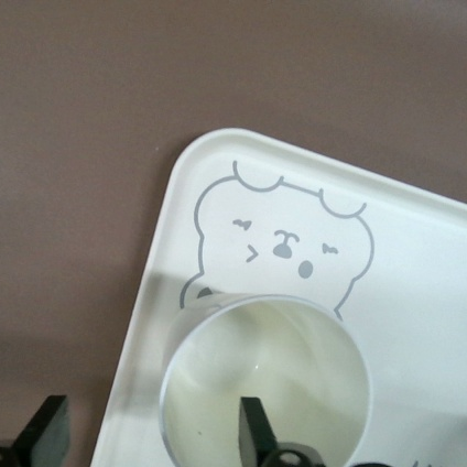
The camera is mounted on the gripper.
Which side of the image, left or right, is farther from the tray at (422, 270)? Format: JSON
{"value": "left"}
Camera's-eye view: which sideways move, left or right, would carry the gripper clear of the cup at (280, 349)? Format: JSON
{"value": "left"}
